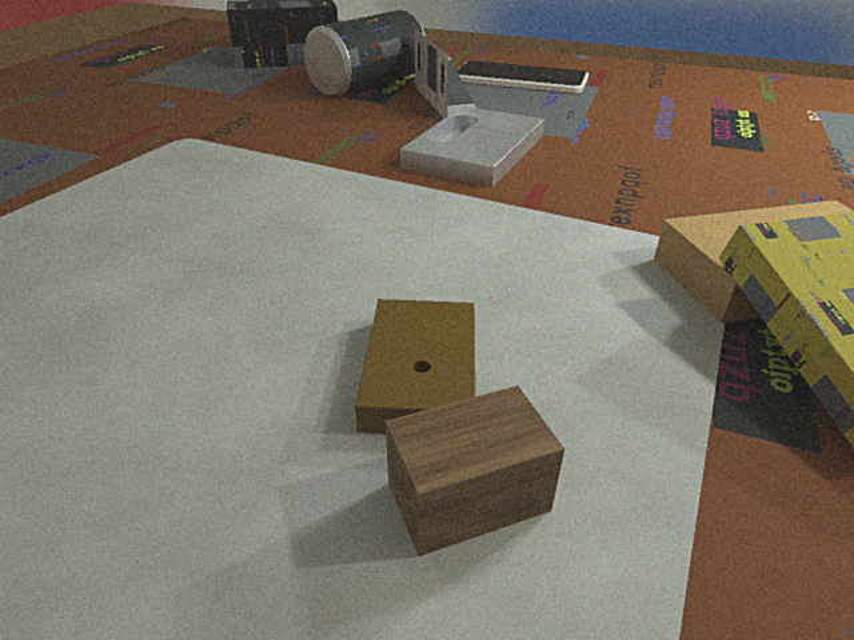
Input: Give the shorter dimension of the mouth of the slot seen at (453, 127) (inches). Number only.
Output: 0.9
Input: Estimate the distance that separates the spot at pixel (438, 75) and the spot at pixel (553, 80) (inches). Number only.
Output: 5.8
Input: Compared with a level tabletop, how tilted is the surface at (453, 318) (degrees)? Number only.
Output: 0
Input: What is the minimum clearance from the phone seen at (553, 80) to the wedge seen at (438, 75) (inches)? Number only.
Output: 0.5
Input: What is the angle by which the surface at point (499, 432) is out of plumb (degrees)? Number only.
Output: 90
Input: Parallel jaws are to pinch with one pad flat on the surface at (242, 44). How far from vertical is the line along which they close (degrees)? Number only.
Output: 90
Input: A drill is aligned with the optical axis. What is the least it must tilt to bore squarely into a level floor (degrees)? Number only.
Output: 53
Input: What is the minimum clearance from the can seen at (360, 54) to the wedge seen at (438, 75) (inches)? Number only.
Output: 0.3
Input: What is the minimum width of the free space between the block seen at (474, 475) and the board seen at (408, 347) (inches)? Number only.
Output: 0.4
